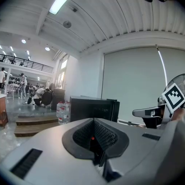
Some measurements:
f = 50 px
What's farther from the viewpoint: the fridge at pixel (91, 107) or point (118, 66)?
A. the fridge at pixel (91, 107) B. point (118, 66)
B
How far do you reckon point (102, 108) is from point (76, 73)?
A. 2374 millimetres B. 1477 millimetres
A
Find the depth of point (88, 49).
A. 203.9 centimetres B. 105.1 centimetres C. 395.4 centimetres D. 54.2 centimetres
A
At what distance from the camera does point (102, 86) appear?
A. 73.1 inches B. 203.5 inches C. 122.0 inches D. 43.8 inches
A
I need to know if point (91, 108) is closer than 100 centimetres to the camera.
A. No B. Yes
B
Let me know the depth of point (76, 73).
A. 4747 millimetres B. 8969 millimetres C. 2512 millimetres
C
